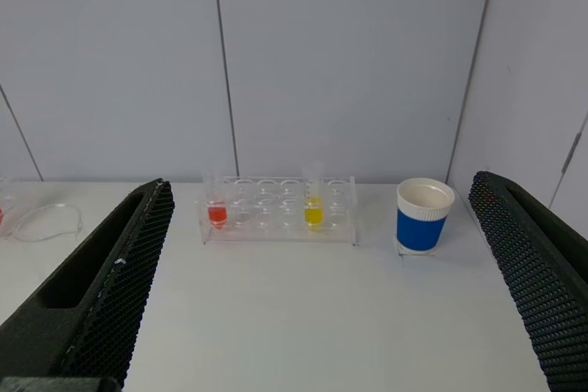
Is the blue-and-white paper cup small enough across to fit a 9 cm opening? Yes
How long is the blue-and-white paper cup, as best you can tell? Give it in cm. 10.8 cm
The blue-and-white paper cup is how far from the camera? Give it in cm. 56.0 cm
